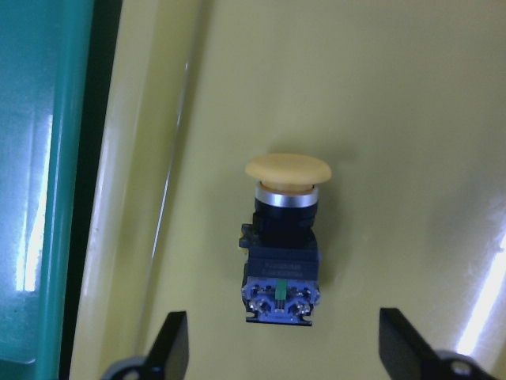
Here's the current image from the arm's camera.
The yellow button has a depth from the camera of six inches.
